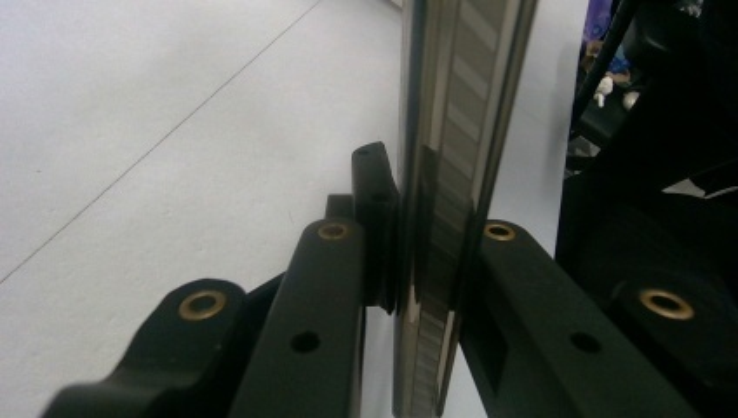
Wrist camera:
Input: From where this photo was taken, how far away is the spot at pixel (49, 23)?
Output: About 167 mm
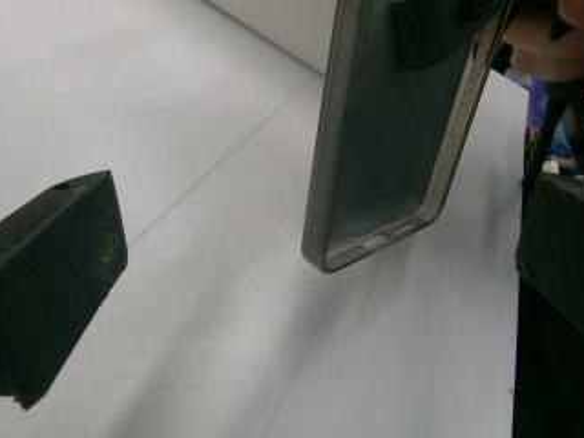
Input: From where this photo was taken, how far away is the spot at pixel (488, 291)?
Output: About 246 mm
